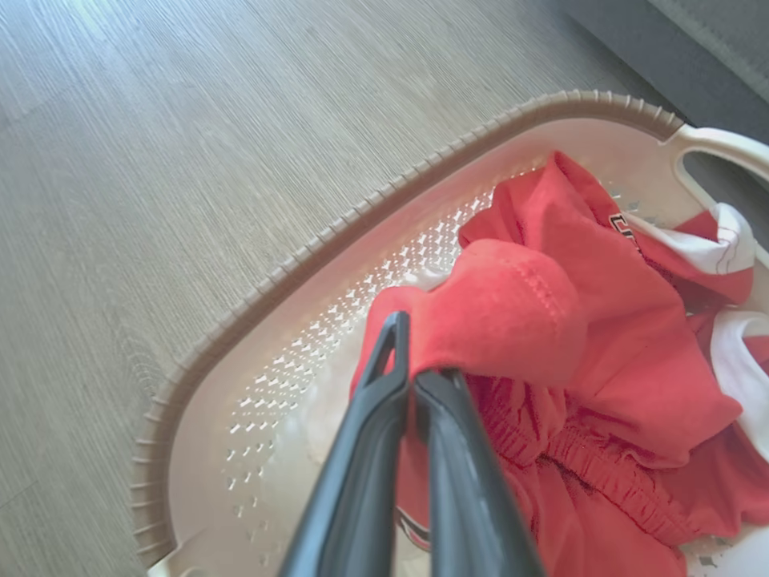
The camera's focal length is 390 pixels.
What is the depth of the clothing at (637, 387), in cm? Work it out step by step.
Physical span ≈ 20.5 cm
Edges: (479, 213), (762, 523)
Apparent span = √((762 - 479)² + (523 - 213)²) = 420 px
Distance from the camera = focal length · physical span / apparent span = 390 · 20.5 / 420 = 19.0 cm
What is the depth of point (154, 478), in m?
0.15
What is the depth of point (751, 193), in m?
0.34
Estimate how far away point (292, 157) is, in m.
0.35
